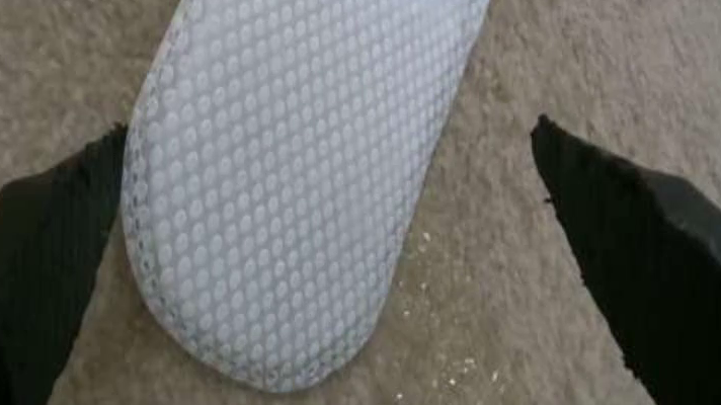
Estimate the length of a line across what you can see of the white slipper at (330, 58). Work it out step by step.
Physical size ≈ 8.5 cm
Opposite edges: (178, 5), (452, 101)
Apparent size = √((452 - 178)² + (101 - 5)²) = 290 px
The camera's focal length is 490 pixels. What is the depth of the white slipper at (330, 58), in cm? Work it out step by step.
Distance from the camera = focal length · physical size / apparent size = 490 · 8.5 / 290 = 14.4 cm
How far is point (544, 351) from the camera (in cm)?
17.1
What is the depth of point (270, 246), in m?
0.12
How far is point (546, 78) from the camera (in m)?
0.19
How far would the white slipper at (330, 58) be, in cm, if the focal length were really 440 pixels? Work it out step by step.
Distance from the camera = focal length · physical size / apparent size = 440 · 8.5 / 290 = 12.9 cm
